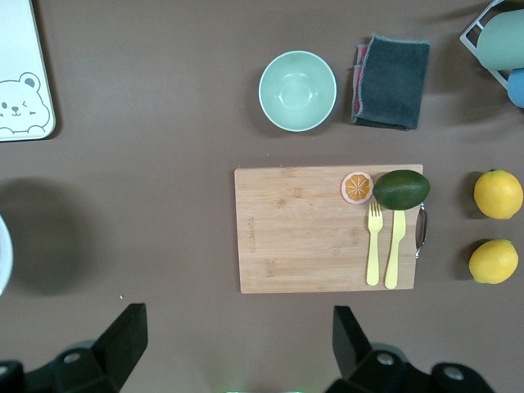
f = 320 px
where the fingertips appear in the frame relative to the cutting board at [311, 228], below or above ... Below.
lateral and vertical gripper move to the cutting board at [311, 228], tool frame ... Right: 3.9 inches and down: 1.7 inches.
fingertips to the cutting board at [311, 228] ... 16.5 inches.
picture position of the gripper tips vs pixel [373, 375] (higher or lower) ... Higher.
